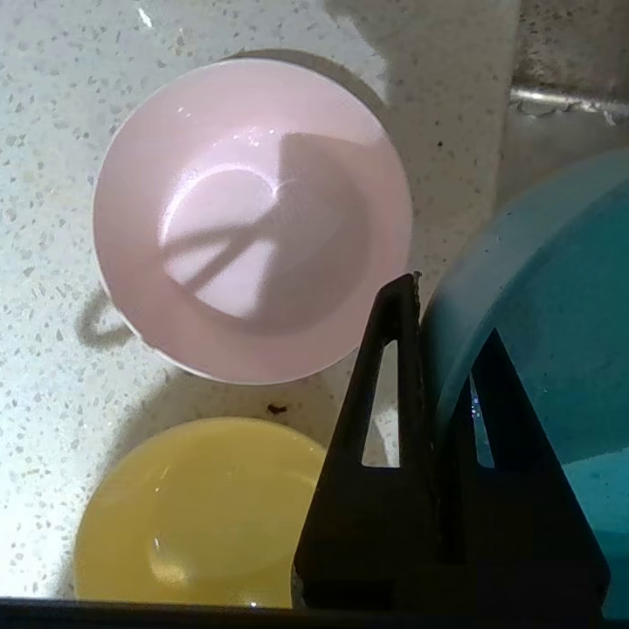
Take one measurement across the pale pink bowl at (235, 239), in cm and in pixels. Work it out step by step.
Actual size ≈ 12.1 cm
Edges: (164, 355), (334, 83)
Size in the image = √((334 − 164)² + (355 − 83)²) = 321 px
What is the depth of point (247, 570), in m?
0.259
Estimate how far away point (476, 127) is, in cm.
25.8
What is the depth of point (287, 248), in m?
0.243
